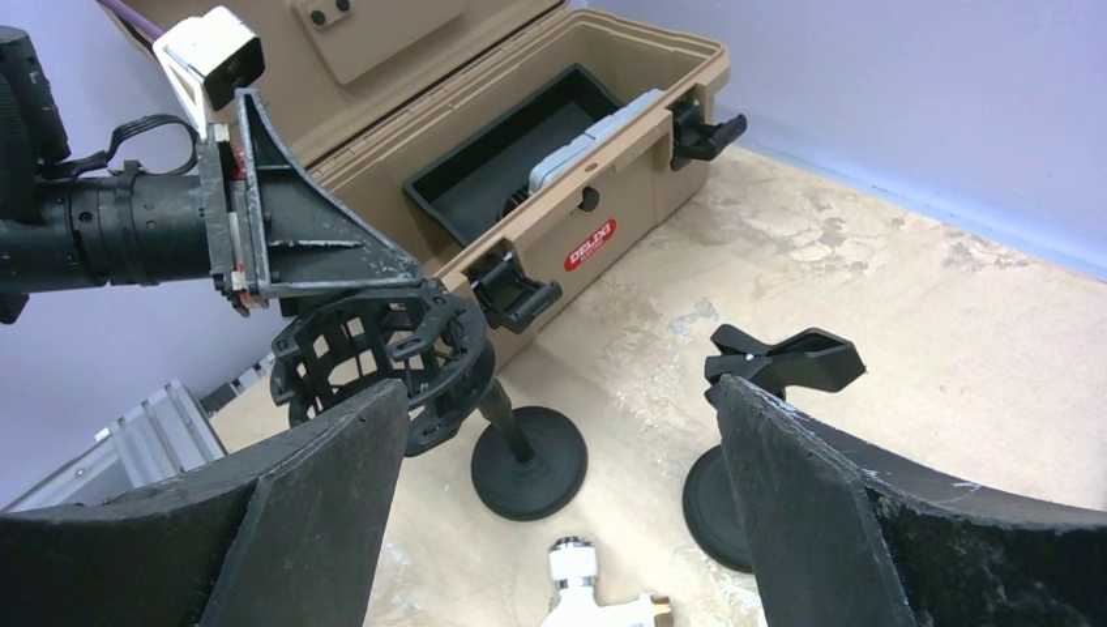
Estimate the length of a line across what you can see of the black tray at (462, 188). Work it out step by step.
Actual size ≈ 26.5 cm
Opposite edges: (433, 217), (597, 80)
Size in pixels = √((597 − 433)² + (217 − 80)²) = 214 px
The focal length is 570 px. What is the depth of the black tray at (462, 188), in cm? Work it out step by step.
Depth = focal length × actual size / size in pixels = 570 × 26.5 / 214 = 70.6 cm
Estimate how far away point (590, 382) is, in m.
0.57
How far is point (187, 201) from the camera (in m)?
0.28
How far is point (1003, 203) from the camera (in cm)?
58.2
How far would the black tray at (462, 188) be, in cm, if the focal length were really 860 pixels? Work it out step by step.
Depth = focal length × actual size / size in pixels = 860 × 26.5 / 214 = 106.5 cm
